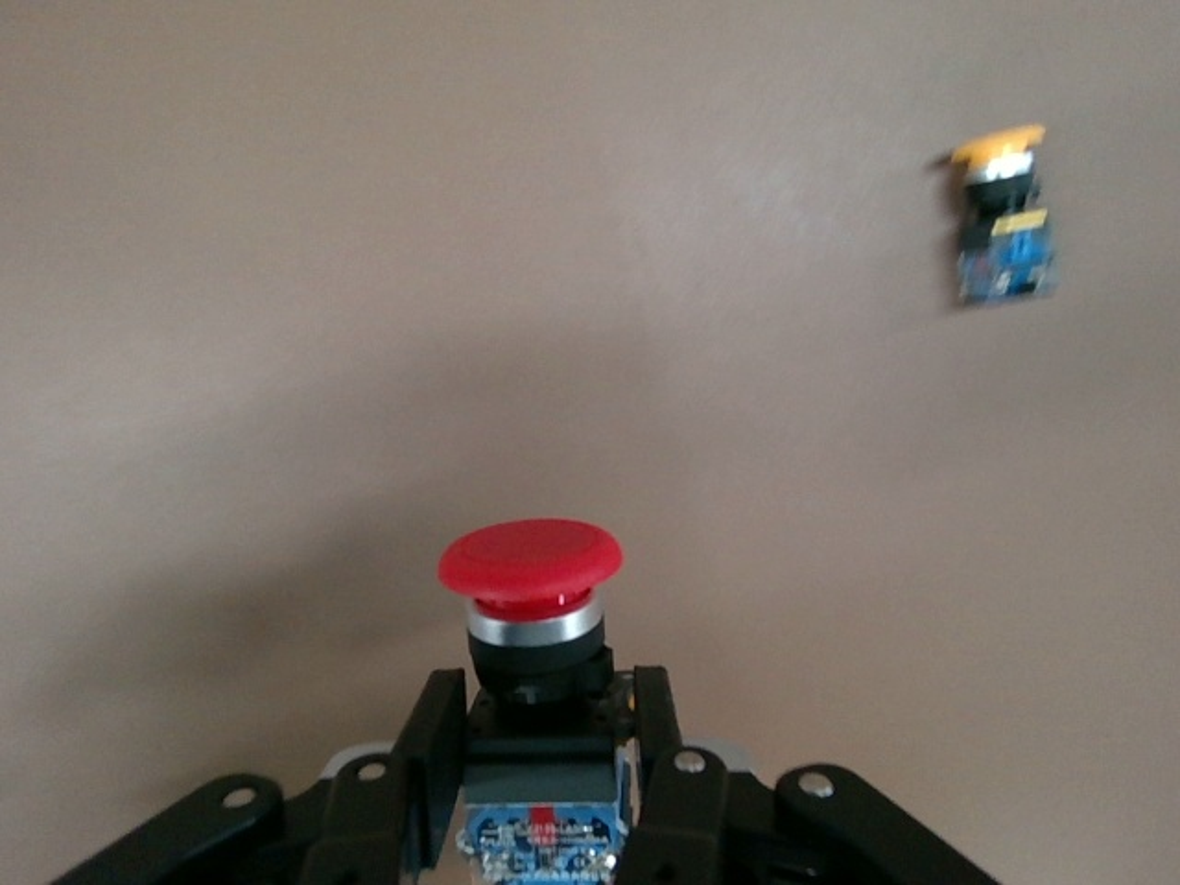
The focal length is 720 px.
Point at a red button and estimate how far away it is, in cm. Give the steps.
Pixel: (530, 570)
Edges: (441, 579), (619, 561)
Size in the image = √((619 − 441)² + (579 − 561)²) = 179 px
Real size ≈ 3.6 cm
Depth = focal length × real size / size in the image = 720 × 3.6 / 179 = 14.5 cm
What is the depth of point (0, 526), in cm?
41.1
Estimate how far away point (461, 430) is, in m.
0.393
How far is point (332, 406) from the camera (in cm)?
39.2
